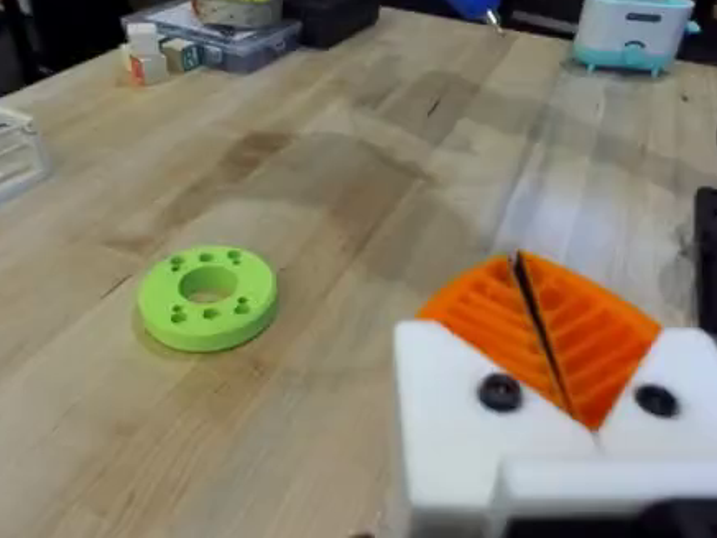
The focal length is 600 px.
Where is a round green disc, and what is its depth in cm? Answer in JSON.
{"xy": [208, 290], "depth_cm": 40.8}
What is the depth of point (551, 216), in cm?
51.6
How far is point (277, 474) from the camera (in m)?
0.31
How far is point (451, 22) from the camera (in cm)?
93.8
